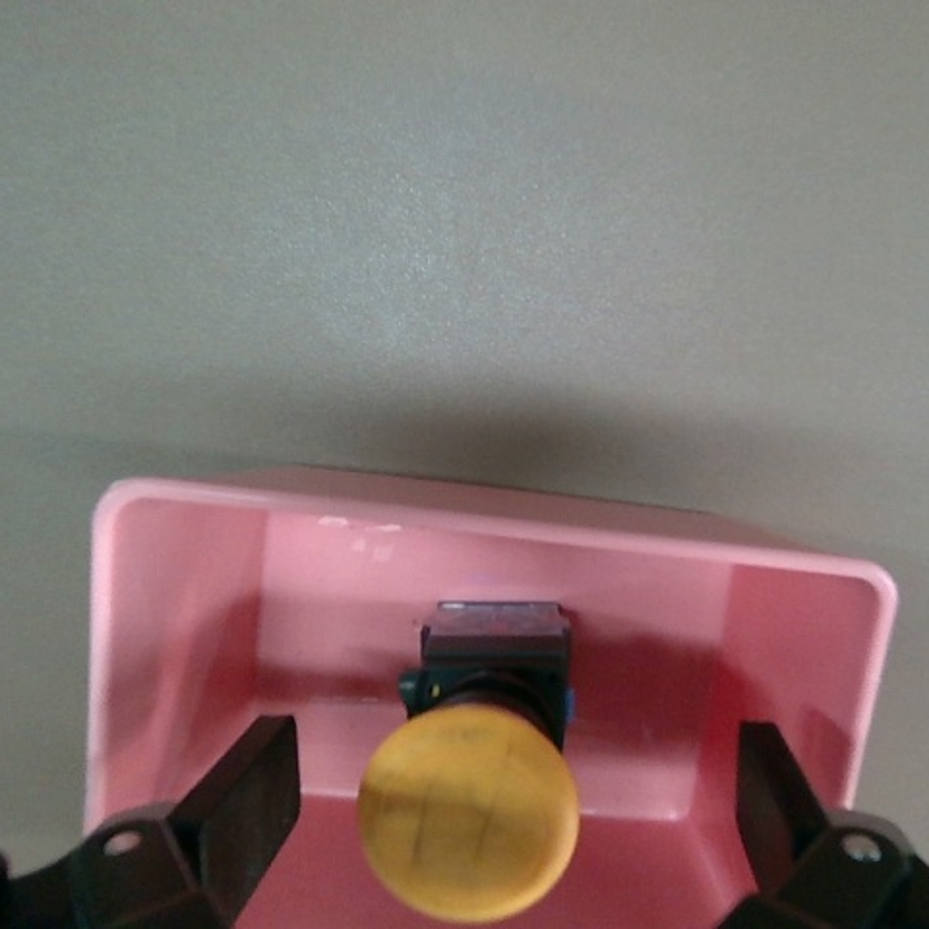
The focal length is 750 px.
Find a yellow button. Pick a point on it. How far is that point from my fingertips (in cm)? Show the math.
Where the fingertips would meet: pixel (524, 740), depth ~ 16.4 cm
Yellow button: pixel (467, 794), depth ~ 12.5 cm
Forward = object depth - fingertip depth = 12.5 - 16.4 = -3.9 cm
Right of the fingertips ~ -0.7 cm
Down from the fingertips ~ -0.5 cm
Straight-line distance = sqrt(forward**2 + right**2 + down**2) = sqrt((-3.9)**2 + (-0.7)**2 + (-0.5)**2) = 4.0 cm
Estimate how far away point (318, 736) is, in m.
0.20
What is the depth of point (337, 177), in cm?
18.4
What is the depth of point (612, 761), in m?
0.21
